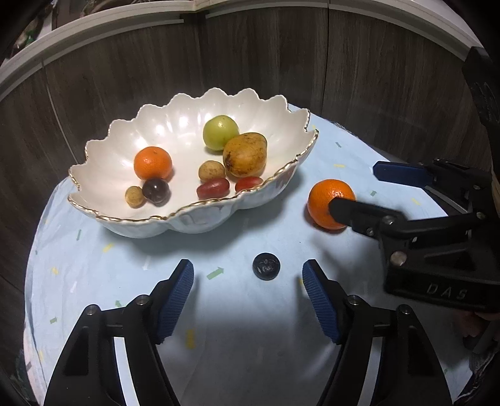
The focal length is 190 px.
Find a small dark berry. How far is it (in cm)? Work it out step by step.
Pixel: (266, 266)
Opposite edges: (252, 266), (280, 266)
Span in pixels = 280 - 252 = 28 px
Actual span ~ 2.1 cm
Distance = focal length * actual span / span in pixels = 190 * 2.1 / 28 = 14.2 cm
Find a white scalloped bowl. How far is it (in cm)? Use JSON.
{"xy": [103, 150], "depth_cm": 19.8}
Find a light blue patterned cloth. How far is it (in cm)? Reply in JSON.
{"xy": [243, 343], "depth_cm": 10.7}
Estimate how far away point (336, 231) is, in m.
0.163
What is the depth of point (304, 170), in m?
0.224
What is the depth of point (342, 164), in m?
0.230
